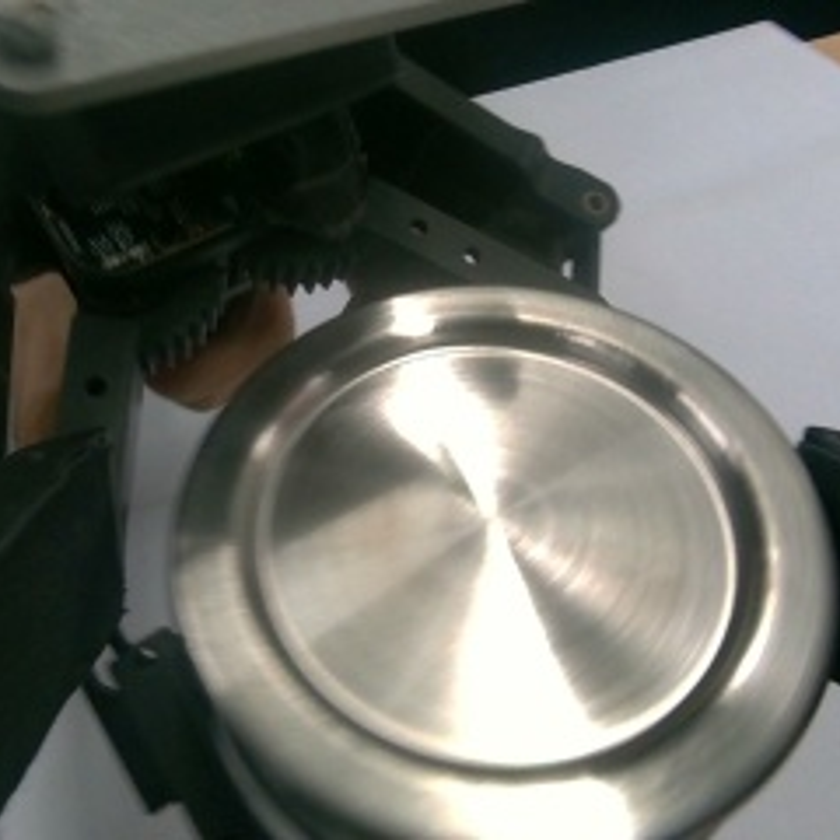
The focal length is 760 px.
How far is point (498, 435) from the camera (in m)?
0.081
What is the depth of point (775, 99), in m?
0.429
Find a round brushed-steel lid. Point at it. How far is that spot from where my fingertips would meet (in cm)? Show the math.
Where the fingertips would meet: pixel (440, 463), depth ≈ 11.2 cm
Round brushed-steel lid: pixel (502, 579), depth ≈ 7.4 cm
Ahead = object depth - fingertip depth = 7.4 - 11.2 = -3.8 cm
Right of the fingertips ≈ 0.3 cm
Down from the fingertips ≈ 0.9 cm
Distance = sqrt(ahead^2 + right^2 + down^2) = sqrt((-3.8)^2 + 0.3^2 + 0.9^2) = 3.9 cm
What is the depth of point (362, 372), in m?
0.084
